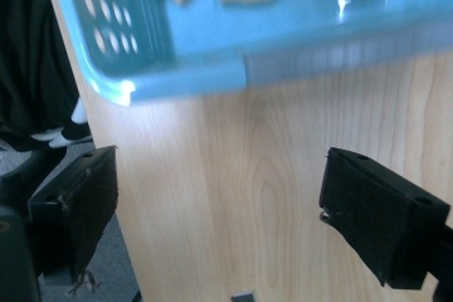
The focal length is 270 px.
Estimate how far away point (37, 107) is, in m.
0.265
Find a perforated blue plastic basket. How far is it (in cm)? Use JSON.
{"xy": [160, 49], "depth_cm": 18.1}
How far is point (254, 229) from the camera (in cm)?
22.6
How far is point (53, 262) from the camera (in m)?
0.067
